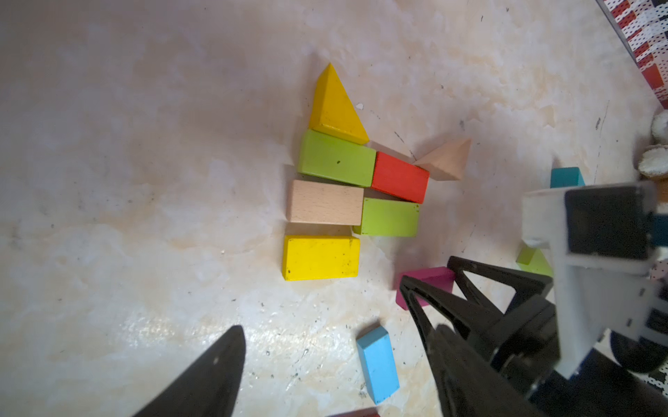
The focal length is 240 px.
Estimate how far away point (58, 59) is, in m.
0.13
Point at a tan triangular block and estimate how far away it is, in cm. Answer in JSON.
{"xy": [446, 160], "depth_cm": 20.8}
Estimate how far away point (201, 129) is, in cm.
15.6
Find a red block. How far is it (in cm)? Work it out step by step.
Position in the image: (400, 177)
Opposite edges: (394, 195), (405, 162)
Span in pixels = sqrt((405 - 394)^2 + (195 - 162)^2) = 35 px
Actual span: about 3.0 cm
Distance from the camera = focal length * actual span / span in pixels = 240 * 3.0 / 35 = 20.6 cm
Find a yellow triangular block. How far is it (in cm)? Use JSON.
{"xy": [335, 105], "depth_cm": 16.3}
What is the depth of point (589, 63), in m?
0.35
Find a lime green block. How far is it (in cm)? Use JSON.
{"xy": [335, 158], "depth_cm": 18.0}
